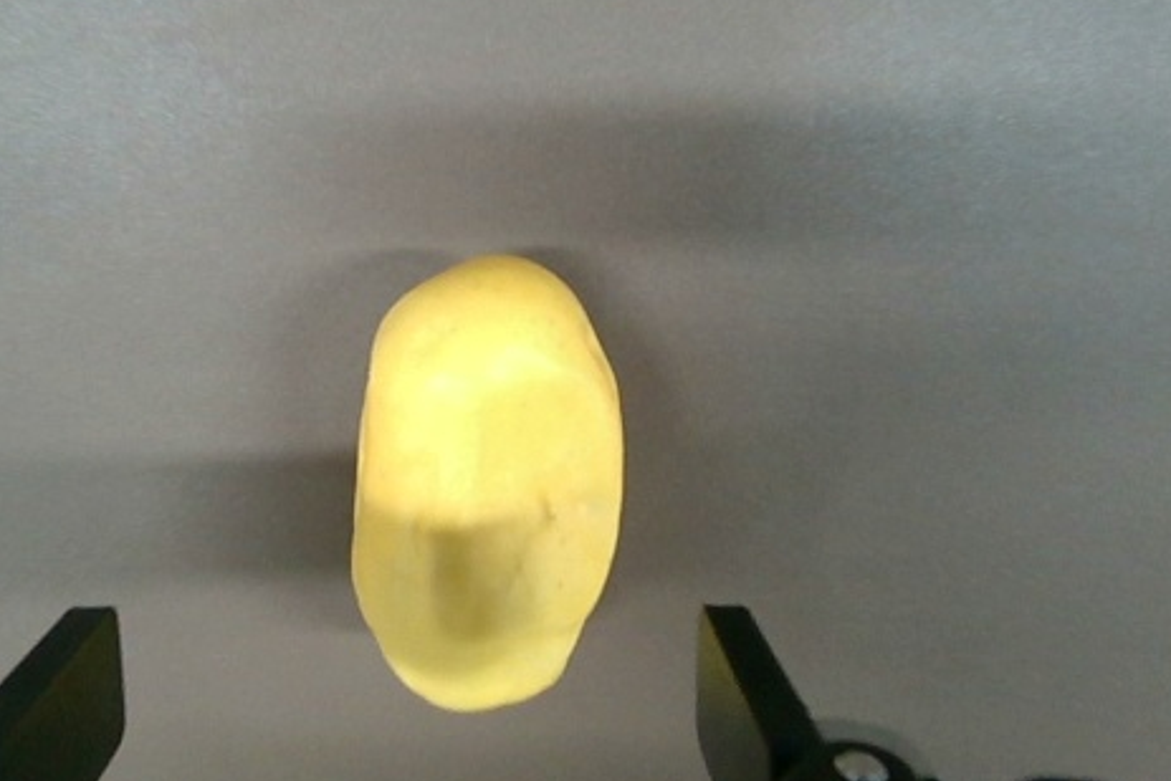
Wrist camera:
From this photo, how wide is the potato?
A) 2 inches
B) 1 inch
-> A)
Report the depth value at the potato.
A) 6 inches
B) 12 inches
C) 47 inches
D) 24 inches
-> A)
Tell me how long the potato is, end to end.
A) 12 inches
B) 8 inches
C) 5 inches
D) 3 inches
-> D)
